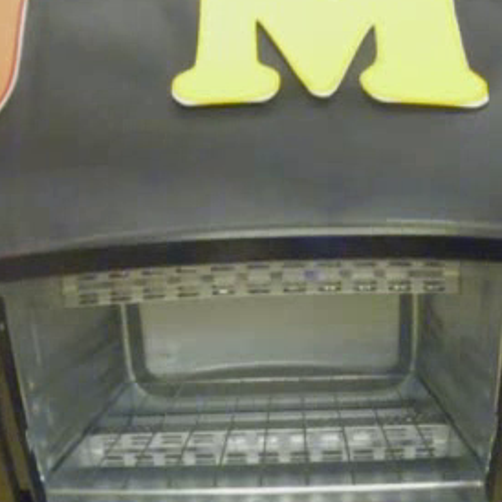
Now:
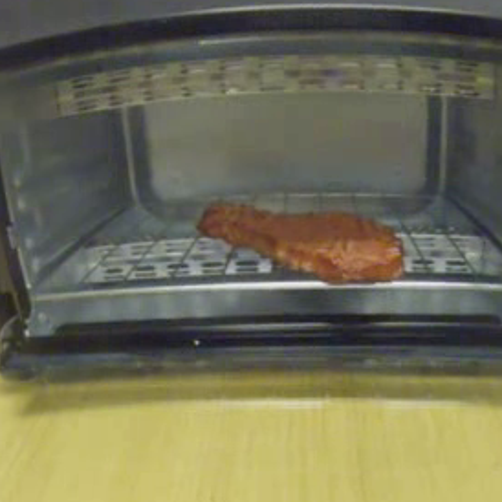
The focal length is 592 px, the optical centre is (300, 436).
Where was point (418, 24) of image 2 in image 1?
[388, 242]
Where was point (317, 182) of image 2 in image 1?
[298, 362]
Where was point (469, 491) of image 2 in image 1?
out of view
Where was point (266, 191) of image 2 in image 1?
[253, 374]
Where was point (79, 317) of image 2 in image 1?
out of view
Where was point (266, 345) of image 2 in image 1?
out of view
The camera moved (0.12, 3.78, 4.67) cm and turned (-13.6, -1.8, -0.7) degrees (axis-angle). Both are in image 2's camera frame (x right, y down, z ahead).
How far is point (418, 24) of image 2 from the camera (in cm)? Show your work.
In image 1: (388, 242)
Lens distortion: too large to triangulate
Depth ≈ 17.5 cm
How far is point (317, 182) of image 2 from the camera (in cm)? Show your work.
In image 1: (298, 362)
Lens distortion: too large to triangulate
Depth ≈ 40.7 cm
